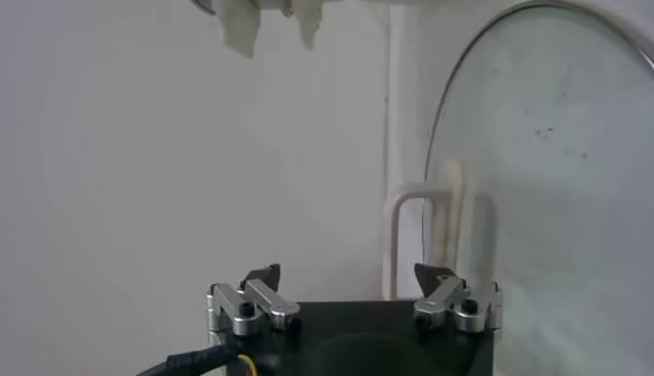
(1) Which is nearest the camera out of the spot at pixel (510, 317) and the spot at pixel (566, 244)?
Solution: spot at pixel (566, 244)
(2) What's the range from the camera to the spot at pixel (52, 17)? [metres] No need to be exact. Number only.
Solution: 0.59
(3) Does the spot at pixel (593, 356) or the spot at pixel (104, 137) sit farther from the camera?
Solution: spot at pixel (104, 137)
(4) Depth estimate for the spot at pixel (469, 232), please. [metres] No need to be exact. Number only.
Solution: 0.27
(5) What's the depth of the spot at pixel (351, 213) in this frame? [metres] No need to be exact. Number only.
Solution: 0.65
